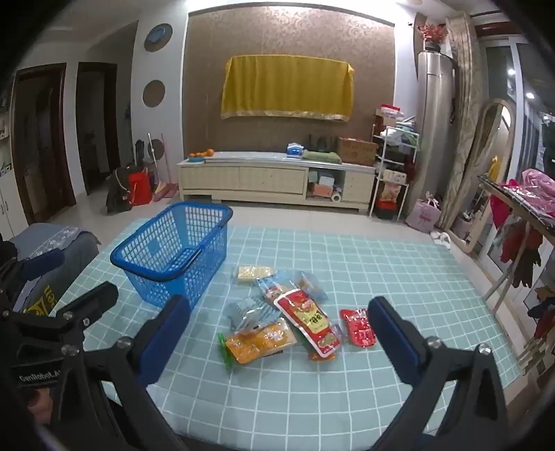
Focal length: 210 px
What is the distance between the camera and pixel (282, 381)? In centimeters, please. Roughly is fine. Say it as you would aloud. twenty-seven centimetres
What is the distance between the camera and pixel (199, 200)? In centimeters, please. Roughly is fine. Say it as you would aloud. one hundred eighty-one centimetres
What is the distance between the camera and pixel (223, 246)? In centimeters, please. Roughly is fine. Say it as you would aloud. forty-seven centimetres
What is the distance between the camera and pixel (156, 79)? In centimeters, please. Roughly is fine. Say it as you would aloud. one hundred forty-two centimetres
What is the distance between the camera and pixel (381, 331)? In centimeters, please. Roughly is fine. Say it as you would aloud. eight centimetres
